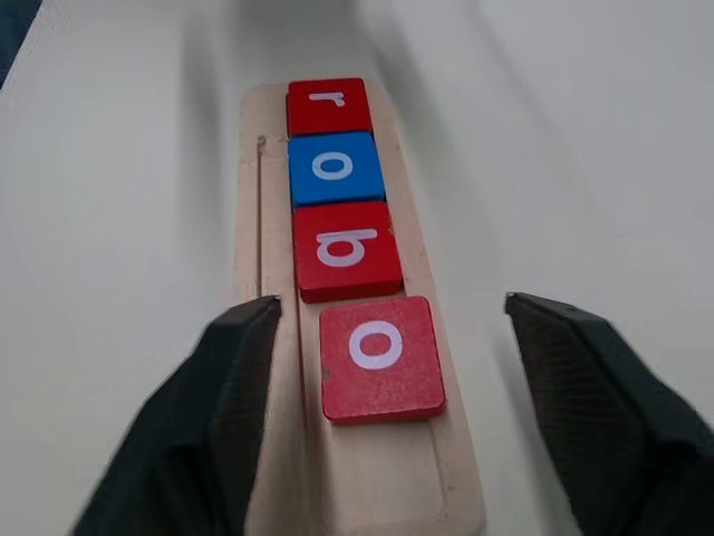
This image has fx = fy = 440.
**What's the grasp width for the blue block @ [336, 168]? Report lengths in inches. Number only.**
1.2

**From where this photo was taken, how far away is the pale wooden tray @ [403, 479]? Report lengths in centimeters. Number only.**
11.1

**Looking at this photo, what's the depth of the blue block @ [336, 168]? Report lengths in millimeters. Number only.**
155

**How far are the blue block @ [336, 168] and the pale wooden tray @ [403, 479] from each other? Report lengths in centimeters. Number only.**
10.1

